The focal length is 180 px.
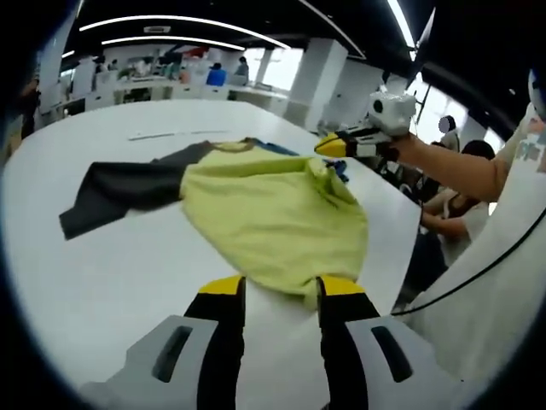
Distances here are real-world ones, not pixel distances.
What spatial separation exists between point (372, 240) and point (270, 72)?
5.981 metres

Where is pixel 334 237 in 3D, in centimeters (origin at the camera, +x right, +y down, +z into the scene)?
(8.0, 5.3, 25.5)

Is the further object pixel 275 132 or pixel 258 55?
pixel 258 55

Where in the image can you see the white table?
[111, 256]

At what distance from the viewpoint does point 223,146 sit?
15.31 inches

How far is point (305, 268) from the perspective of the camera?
197 millimetres

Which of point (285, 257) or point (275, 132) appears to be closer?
point (285, 257)

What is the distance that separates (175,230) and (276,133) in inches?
20.53

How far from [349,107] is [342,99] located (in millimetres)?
298

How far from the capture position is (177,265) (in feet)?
0.509

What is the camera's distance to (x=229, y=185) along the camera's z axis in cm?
27.2

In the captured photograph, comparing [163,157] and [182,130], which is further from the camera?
[182,130]

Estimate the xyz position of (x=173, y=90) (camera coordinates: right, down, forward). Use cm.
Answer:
(-127.0, -131.1, 157.6)

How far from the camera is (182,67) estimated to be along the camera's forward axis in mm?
3717

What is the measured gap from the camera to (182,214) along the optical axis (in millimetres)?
208

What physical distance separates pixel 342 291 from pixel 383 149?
262mm

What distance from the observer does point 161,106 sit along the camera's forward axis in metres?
0.596

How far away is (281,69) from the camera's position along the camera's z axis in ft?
14.354
